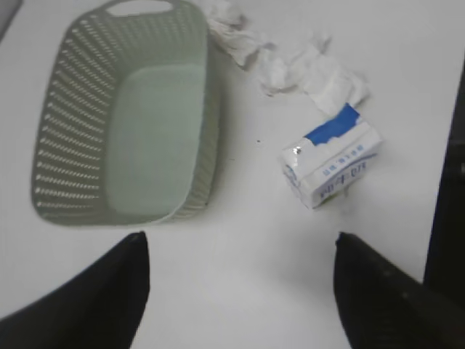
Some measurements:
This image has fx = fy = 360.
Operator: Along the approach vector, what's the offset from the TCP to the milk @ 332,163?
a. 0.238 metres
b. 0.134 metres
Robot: b.
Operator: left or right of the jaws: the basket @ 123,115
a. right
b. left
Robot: b.
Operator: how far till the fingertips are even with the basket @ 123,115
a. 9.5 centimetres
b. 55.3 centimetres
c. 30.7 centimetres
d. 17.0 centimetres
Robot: c.
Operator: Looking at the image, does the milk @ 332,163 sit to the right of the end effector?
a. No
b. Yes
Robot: b.
